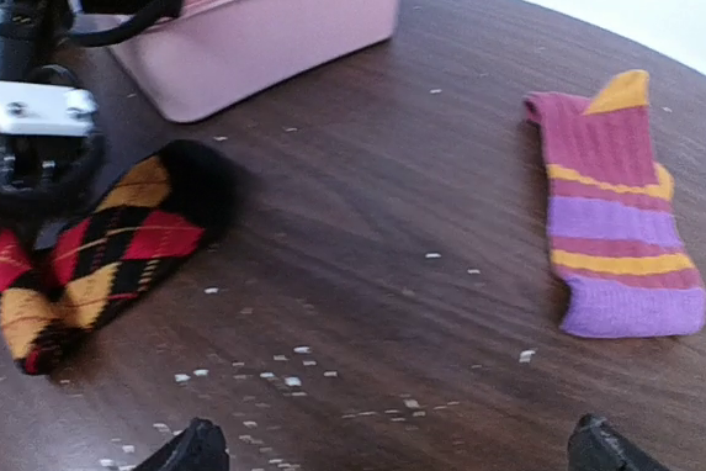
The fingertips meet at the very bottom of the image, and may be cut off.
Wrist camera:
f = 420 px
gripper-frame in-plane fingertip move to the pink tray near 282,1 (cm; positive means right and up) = -7.4, 12.4
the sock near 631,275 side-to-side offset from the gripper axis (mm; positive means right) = 123
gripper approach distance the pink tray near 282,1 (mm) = 223
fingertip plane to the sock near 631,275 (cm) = 10.1
